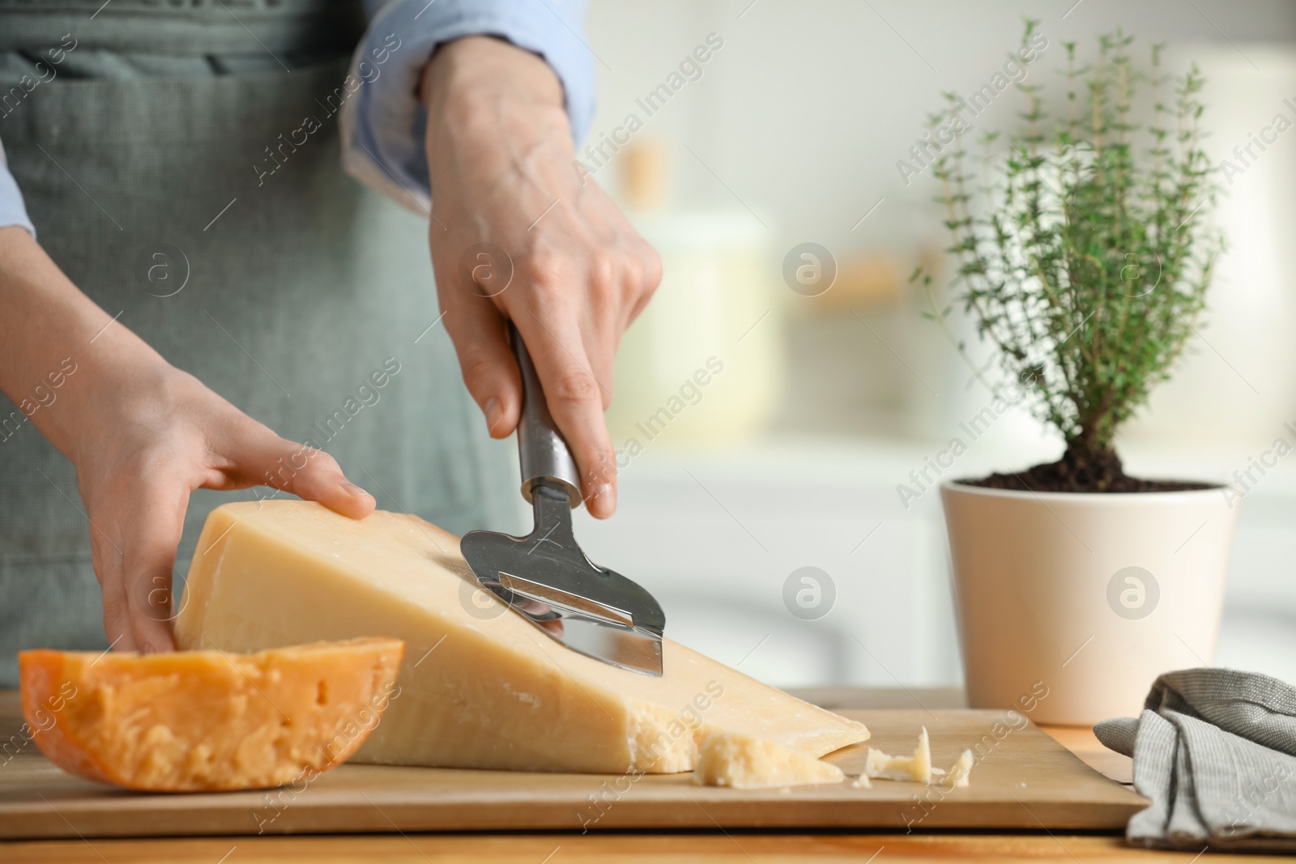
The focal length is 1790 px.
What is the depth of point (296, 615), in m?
0.613
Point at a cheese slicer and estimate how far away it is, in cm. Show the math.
Location: (557, 556)
Edge pixels: (509, 325), (612, 665)
Span in the image = √((612 - 509)² + (665 - 325)²) = 355 px
True span ≈ 12.9 cm
Distance from the camera = focal length × true span / span in the image = 1790 × 12.9 / 355 = 65.0 cm
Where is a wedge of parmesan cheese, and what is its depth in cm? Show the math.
Location: (466, 652)
Edge pixels: (196, 559), (859, 740)
Span in the image = √((859 - 196)² + (740 - 559)²) = 687 px
True span ≈ 23.6 cm
Distance from the camera = focal length × true span / span in the image = 1790 × 23.6 / 687 = 61.5 cm
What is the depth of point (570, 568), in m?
0.649
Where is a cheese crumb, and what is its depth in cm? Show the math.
Location: (757, 764)
Edge pixels: (697, 758), (844, 775)
Span in the image = √((844 - 697)² + (775 - 758)²) = 148 px
True span ≈ 4.7 cm
Distance from the camera = focal length × true span / span in the image = 1790 × 4.7 / 148 = 56.8 cm
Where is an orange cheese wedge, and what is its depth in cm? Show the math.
Location: (207, 712)
Edge pixels: (26, 719), (397, 695)
Span in the image = √((397 - 26)² + (719 - 695)²) = 372 px
True span ≈ 11.5 cm
Distance from the camera = focal length × true span / span in the image = 1790 × 11.5 / 372 = 55.3 cm
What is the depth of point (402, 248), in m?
0.965
